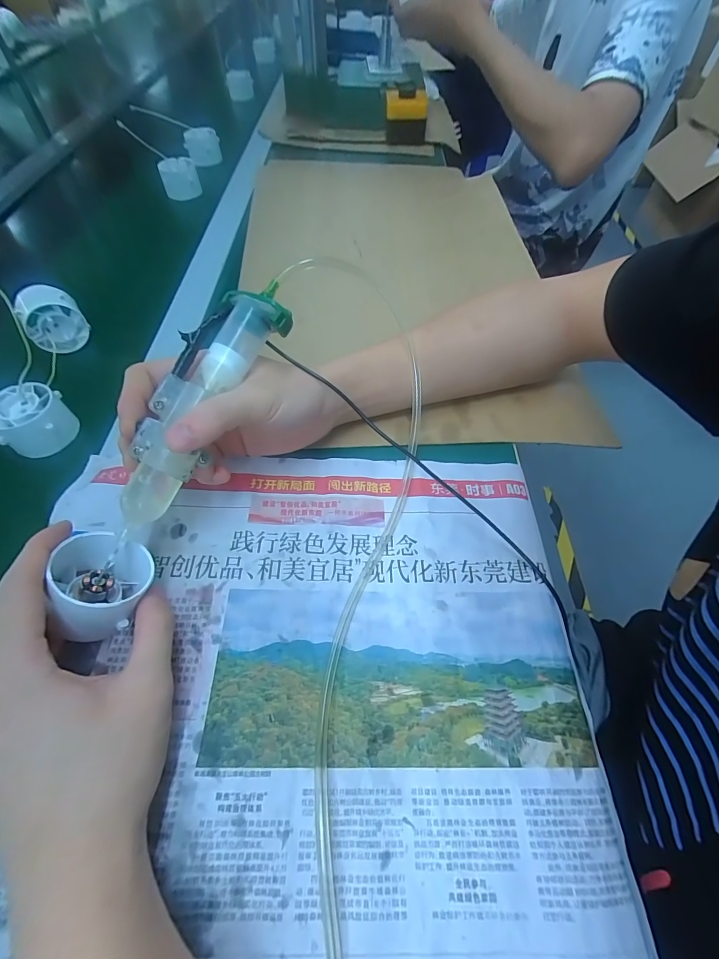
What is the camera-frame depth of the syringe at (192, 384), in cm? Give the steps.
Edge pixels: (277, 281), (122, 511)
Real size across the view ≈ 17.2 cm
Apparent size = sqrt((277 - 122)^2 + (511 - 281)^2) = 277 px
Focal length ≈ 390 px
Distance = focal length * real size / apparent size = 390 * 17.2 / 277 = 24.2 cm
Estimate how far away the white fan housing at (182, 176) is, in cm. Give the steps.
Edge pixels: (173, 157), (186, 201)
Real size across the view ≈ 7.0 cm
Apparent size = sqrt((186 - 173)^2 + (201 - 157)^2) = 46 px
Distance = focal length * real size / apparent size = 390 * 7.0 / 46 = 59.3 cm
